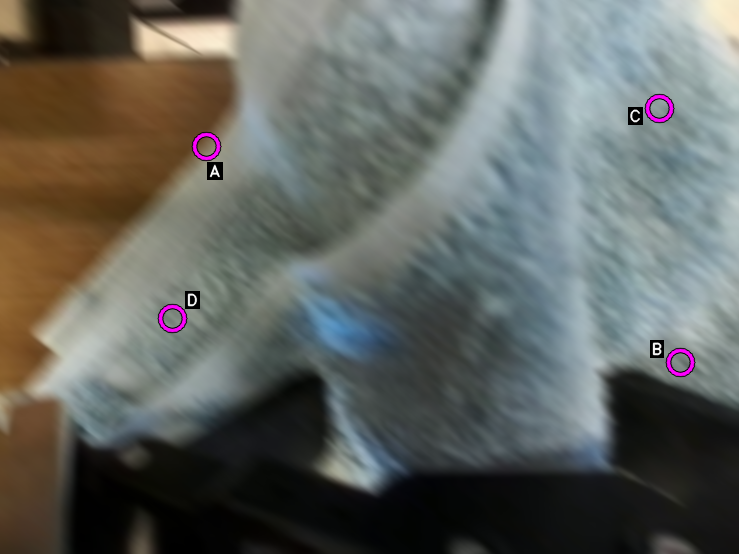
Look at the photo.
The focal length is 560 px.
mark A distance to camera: 126 mm.
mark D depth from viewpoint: 124 mm.
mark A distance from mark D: 39 mm.
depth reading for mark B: 131 mm.
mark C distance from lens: 119 mm.
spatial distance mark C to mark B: 56 mm.
